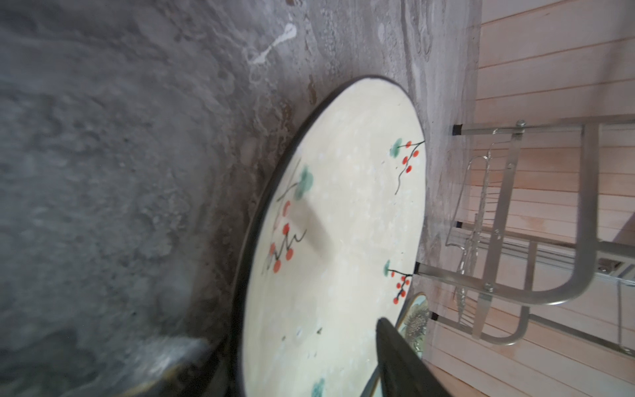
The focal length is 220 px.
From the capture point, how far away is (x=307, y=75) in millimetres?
100

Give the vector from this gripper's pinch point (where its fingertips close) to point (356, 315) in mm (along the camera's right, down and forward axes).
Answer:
(34, 31, 77)

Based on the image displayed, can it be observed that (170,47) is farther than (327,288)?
No

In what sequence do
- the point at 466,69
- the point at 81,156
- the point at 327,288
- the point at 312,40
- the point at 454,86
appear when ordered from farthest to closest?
1. the point at 466,69
2. the point at 454,86
3. the point at 327,288
4. the point at 312,40
5. the point at 81,156

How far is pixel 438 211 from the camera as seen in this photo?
0.360m

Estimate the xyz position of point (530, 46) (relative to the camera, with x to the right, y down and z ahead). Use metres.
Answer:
(0.394, -0.264, 0.400)

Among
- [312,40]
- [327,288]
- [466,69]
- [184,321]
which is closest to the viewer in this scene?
[184,321]

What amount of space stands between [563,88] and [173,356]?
2.226 feet

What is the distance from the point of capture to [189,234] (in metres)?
0.071

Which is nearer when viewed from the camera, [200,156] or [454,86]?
[200,156]

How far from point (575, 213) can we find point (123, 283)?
0.937m

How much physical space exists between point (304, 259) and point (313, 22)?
104 mm

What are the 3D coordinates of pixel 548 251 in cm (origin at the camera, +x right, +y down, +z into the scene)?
(77.9, 14.8, 73.1)

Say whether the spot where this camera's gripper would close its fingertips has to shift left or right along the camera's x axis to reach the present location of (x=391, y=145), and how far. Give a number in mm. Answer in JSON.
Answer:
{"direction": "right", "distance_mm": 60}

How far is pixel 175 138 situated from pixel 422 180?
0.209 meters

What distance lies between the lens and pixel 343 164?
0.129 meters

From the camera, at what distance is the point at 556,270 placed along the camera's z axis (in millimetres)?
720

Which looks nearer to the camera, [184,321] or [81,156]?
[81,156]

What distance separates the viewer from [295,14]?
9.1 cm

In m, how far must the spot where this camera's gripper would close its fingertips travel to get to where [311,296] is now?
0.032

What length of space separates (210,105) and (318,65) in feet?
0.190

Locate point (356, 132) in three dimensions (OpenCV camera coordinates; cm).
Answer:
(2.7, -3.9, 13.2)

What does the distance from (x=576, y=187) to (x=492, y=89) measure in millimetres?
341

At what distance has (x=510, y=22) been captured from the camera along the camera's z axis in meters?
0.388

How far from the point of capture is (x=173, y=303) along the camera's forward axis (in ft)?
0.233

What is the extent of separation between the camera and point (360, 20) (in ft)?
0.407

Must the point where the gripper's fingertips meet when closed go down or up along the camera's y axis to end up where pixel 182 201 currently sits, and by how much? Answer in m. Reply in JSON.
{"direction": "up", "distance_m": 0.051}
